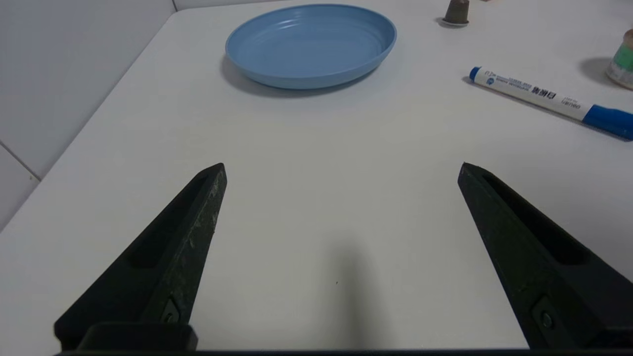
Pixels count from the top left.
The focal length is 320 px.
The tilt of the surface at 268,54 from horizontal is 4°.
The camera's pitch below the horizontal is 46°.
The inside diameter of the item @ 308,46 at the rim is 18.2 centimetres.
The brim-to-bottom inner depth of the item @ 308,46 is 2.2 centimetres.
